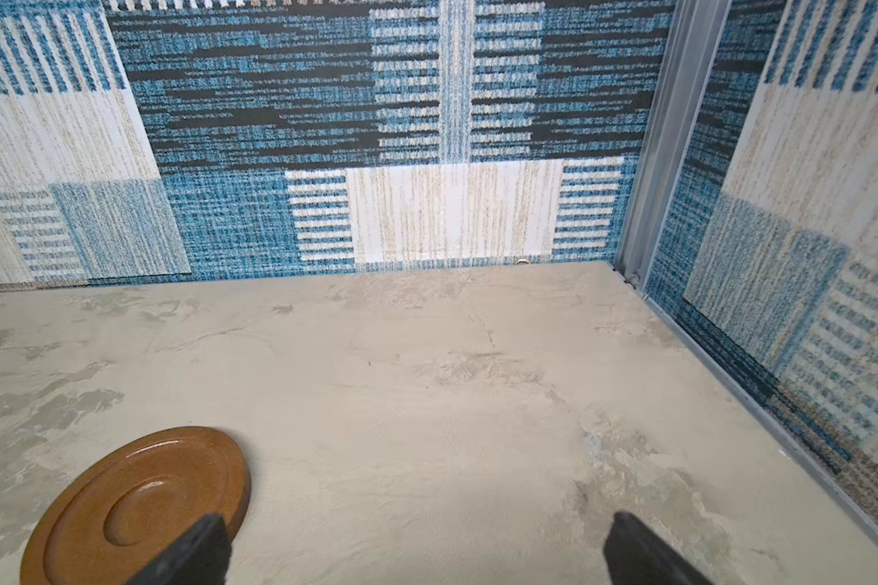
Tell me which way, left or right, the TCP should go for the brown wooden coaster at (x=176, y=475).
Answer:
left
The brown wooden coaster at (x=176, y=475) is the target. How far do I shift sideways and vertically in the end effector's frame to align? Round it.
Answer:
left 15 centimetres, down 10 centimetres
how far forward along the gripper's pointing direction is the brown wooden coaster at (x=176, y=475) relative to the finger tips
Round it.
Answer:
11 centimetres
